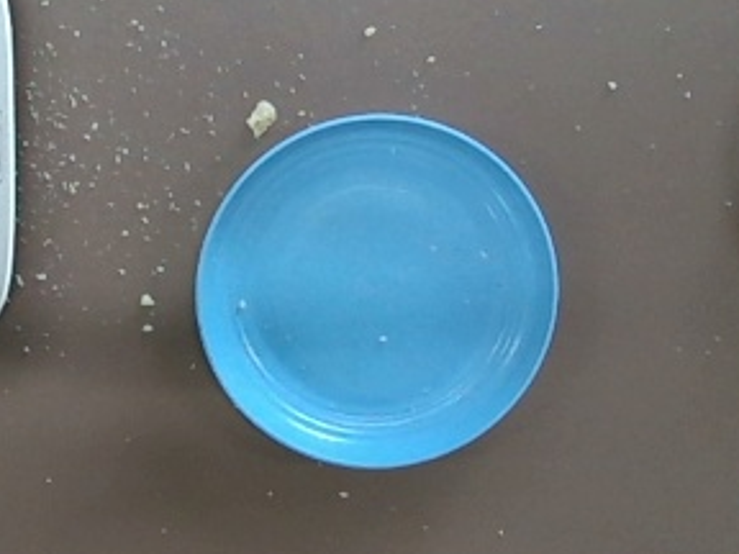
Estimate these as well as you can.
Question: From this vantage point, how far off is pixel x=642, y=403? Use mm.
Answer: About 599 mm

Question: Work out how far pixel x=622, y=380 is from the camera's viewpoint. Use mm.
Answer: About 595 mm

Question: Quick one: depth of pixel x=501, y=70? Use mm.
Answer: About 555 mm

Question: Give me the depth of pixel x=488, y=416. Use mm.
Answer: About 568 mm

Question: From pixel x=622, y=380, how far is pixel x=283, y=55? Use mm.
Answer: About 269 mm

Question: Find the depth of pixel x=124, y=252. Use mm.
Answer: About 552 mm

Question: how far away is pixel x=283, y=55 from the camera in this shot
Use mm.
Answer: About 541 mm

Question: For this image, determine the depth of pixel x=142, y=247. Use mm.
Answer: About 553 mm

